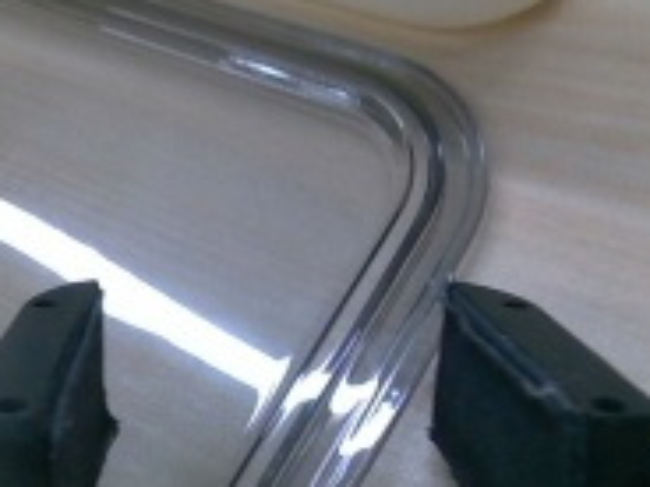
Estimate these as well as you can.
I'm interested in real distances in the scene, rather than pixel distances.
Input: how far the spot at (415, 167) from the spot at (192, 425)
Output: 2 inches
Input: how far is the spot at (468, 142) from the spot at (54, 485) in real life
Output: 4 inches
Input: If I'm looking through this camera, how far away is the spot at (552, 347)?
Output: 3 inches
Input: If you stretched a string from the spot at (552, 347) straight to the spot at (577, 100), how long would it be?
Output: 3 inches
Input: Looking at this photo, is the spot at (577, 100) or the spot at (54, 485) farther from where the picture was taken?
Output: the spot at (577, 100)
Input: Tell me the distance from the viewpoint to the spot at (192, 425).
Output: 5 inches
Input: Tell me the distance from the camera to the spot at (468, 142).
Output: 6 inches
